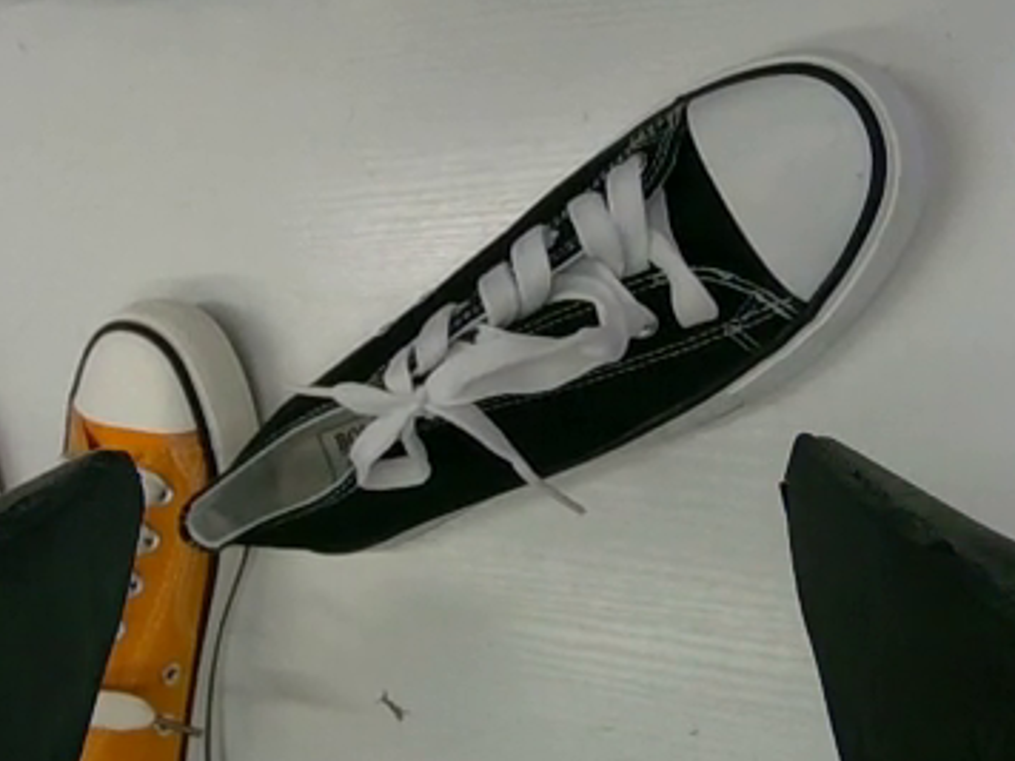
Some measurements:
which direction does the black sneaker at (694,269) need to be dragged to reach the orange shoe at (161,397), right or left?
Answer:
Left
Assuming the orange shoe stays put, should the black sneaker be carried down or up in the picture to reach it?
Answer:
Down
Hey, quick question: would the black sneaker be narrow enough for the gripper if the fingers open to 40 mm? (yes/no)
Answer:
No
